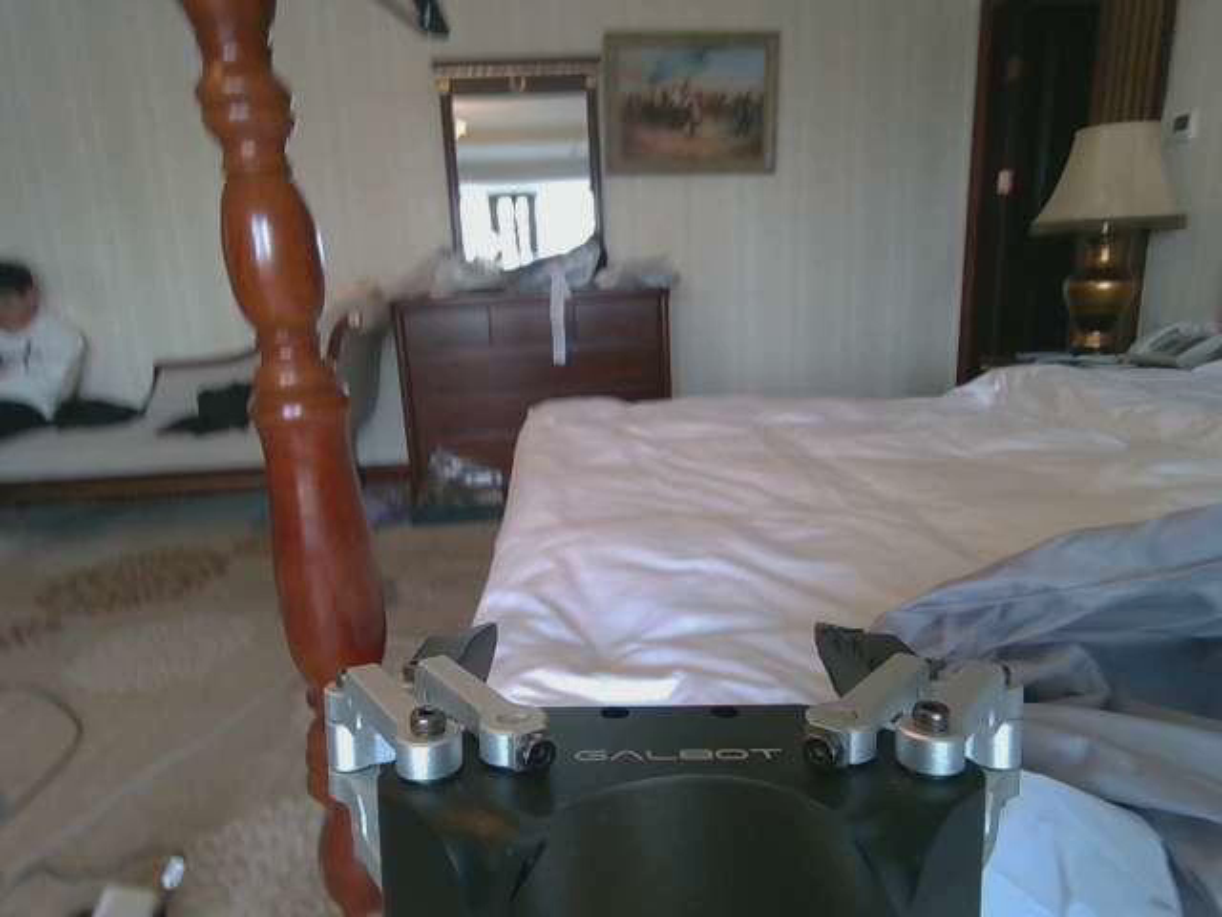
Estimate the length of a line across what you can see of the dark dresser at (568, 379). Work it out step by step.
True span ≈ 115.3 cm
Edge pixels: (403, 397), (669, 369)
Apparent span = √((669 - 403)² + (397 - 369)²) = 267 px
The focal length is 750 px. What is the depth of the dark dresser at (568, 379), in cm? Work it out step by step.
Depth = focal length · true span / apparent span = 750 · 115.3 / 267 = 323.9 cm
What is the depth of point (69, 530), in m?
3.15
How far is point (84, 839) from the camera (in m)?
1.34
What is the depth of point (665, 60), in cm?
344.0
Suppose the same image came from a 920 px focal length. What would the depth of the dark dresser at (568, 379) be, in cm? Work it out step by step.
Depth = focal length · true span / apparent span = 920 · 115.3 / 267 = 397.3 cm
